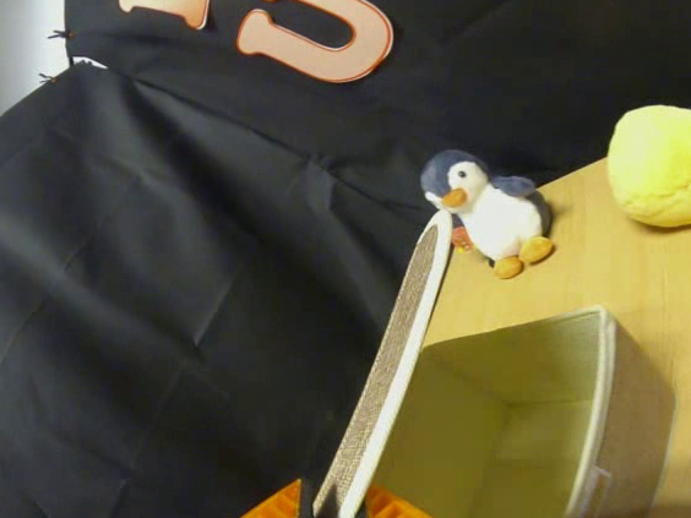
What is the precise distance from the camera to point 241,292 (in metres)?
0.86

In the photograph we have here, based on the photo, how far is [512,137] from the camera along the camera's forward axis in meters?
0.70

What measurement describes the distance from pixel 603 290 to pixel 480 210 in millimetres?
221

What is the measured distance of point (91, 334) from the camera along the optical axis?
2.239 ft

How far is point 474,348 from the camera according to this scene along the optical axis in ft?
1.02

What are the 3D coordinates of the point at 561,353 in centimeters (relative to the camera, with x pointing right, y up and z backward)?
(16.8, -7.6, -27.0)

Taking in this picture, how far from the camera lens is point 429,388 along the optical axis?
33.6cm

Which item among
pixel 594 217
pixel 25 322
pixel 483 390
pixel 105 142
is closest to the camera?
pixel 483 390

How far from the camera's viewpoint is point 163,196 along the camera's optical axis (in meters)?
0.89

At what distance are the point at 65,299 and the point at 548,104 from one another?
1.02 m

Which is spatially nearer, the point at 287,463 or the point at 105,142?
the point at 287,463

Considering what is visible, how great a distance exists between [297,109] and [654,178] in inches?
30.86

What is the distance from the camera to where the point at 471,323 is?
0.64 meters

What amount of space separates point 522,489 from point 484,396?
0.395ft

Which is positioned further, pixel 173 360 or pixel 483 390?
pixel 173 360

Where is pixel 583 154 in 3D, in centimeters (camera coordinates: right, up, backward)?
(44.0, 24.0, -63.6)

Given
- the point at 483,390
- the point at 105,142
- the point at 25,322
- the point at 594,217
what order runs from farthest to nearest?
the point at 105,142, the point at 25,322, the point at 594,217, the point at 483,390

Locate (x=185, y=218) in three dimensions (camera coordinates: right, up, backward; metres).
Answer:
(-0.364, 0.116, -0.873)

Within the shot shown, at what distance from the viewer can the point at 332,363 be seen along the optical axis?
0.87 metres

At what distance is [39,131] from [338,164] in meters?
0.85

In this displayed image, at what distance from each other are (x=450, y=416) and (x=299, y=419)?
0.53 m

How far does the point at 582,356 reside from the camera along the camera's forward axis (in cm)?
26.3
